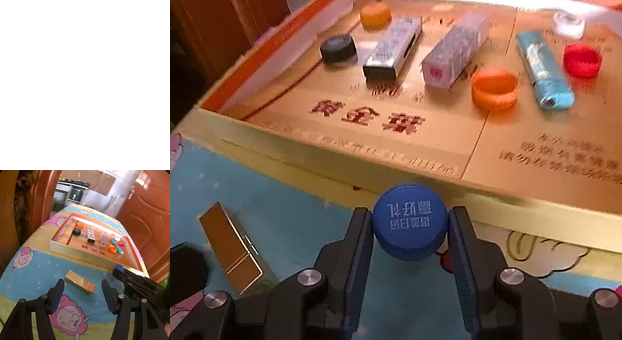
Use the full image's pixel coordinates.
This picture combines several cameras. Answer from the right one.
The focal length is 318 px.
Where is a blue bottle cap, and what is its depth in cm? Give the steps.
Location: (410, 228)
Edge pixels: (410, 184), (410, 261)
Size in the image = 261 − 184 = 77 px
True size ≈ 3.0 cm
Distance = focal length × true size ÷ size in the image = 318 × 3.0 ÷ 77 = 12.4 cm
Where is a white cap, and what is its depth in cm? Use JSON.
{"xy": [567, 24], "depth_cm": 23.5}
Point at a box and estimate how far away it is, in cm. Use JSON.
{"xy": [229, 246], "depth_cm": 13.7}
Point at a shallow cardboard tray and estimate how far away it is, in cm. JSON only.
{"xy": [518, 222], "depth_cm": 13.5}
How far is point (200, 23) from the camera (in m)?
0.26
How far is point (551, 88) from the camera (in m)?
0.18
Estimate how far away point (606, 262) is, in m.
0.12
